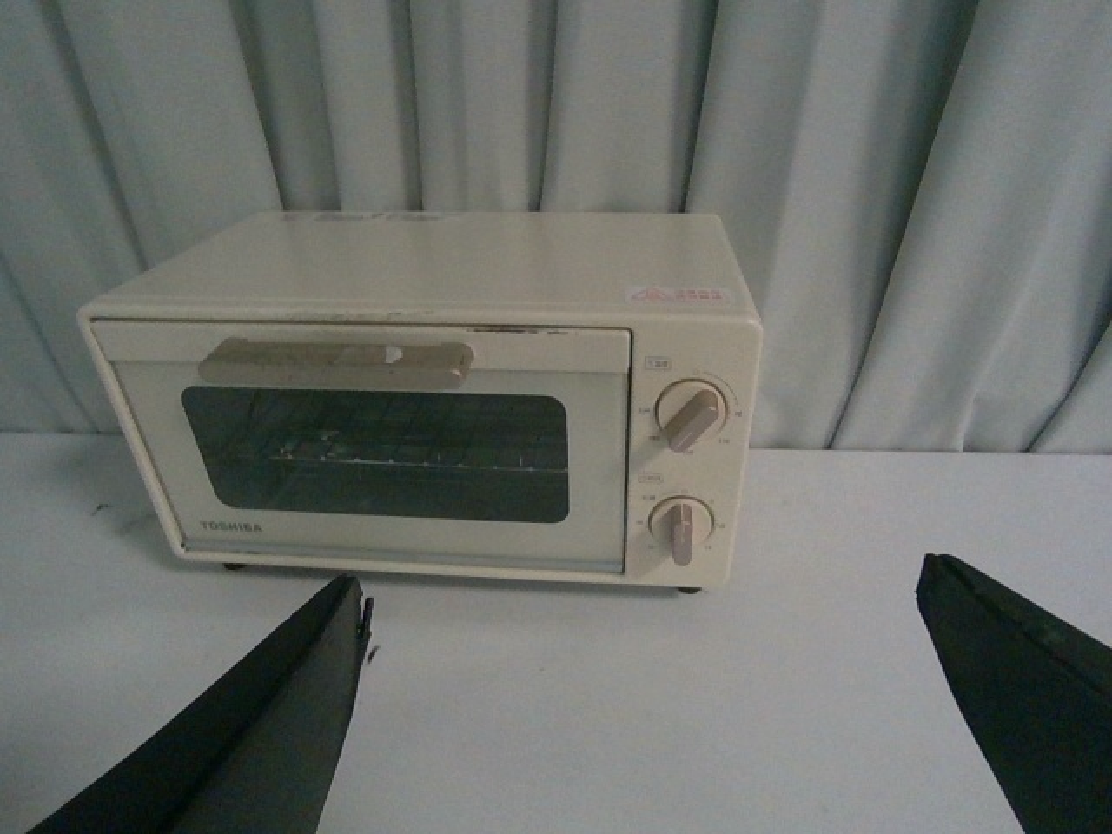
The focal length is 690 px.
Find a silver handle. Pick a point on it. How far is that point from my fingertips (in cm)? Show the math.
Where the fingertips would meet: at (611, 581), depth ≈ 10.0 cm
Silver handle: at (245, 364), depth ≈ 34.4 cm
Ahead = object depth - fingertip depth = 34.4 - 10.0 = 24.4 cm
Right of the fingertips ≈ -16.3 cm
Down from the fingertips ≈ -5.3 cm
Distance = sqrt(ahead^2 + right^2 + down^2) = sqrt(24.4^2 + (-16.3)^2 + (-5.3)^2) = 29.8 cm
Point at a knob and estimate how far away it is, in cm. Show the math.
Position in the image: (681, 522)
Opposite edges: (663, 543), (705, 506)
Size in pixels = sqrt((705 - 663)^2 + (543 - 506)^2) = 56 px
Actual size ≈ 3.3 cm
Depth = focal length * actual size / size in pixels = 690 * 3.3 / 56 = 40.7 cm
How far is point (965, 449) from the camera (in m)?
0.605
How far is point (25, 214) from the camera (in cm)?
52.8
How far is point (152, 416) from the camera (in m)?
0.406
